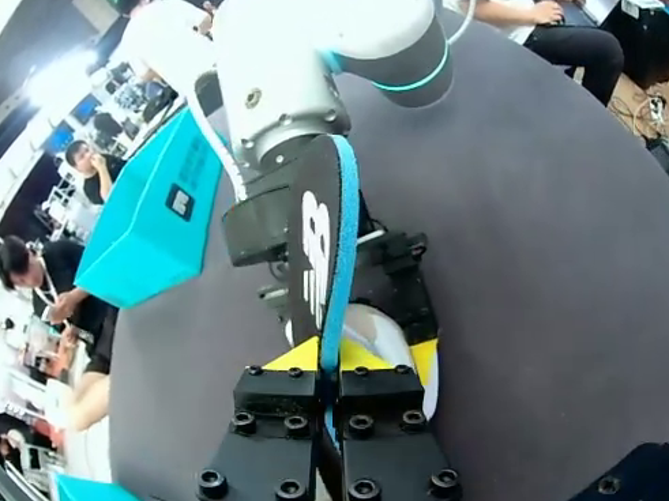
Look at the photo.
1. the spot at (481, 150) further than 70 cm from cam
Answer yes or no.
No.
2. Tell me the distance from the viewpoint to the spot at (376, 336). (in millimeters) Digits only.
163
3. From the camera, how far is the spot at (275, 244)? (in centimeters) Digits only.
13.8
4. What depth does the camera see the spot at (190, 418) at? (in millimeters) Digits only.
304
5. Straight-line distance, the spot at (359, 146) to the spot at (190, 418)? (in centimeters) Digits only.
44.8
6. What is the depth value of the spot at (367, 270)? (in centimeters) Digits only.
19.9
